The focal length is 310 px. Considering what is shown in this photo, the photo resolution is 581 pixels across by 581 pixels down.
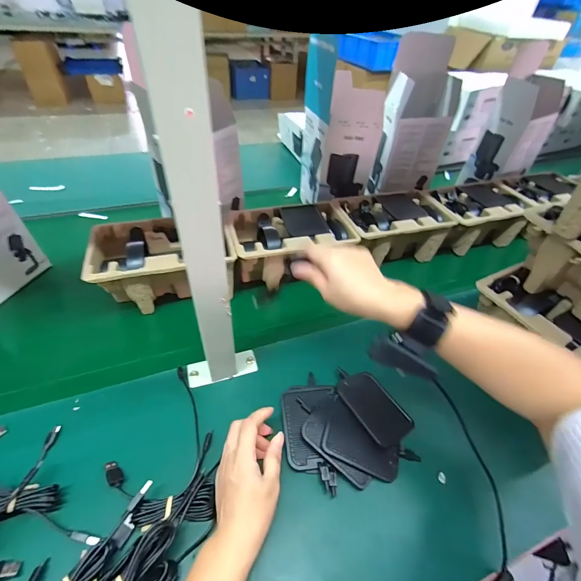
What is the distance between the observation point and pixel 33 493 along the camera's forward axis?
328 millimetres

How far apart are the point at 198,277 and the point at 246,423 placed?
17.2 cm

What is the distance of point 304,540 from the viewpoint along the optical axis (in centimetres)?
33.4

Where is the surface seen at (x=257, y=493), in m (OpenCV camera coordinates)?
(-0.033, 0.202, 0.309)

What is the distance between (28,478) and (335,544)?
13.42 inches

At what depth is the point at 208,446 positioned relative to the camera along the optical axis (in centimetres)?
38.7

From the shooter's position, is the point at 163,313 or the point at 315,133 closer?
the point at 163,313

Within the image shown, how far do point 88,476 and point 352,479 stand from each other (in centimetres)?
31.2

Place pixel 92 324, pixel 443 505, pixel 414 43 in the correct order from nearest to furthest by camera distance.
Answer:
pixel 443 505, pixel 92 324, pixel 414 43

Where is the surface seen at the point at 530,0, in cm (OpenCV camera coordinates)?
(144.5, -175.1, 187.0)

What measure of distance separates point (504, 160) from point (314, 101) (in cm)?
55.0

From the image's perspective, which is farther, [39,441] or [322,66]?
[322,66]

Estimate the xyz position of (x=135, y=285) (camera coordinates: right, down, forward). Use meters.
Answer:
(-0.247, -0.008, 0.492)

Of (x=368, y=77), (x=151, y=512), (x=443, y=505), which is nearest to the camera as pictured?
(x=151, y=512)

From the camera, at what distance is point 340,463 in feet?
1.22

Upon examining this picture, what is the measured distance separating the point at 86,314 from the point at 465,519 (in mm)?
700

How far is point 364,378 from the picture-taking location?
459 mm

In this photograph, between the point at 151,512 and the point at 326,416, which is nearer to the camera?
the point at 151,512

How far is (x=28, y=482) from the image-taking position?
13.18 inches

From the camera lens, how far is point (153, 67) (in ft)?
0.63

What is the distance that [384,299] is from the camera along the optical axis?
0.32 m

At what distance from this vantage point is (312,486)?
1.193ft

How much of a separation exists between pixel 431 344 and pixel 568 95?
132.0cm
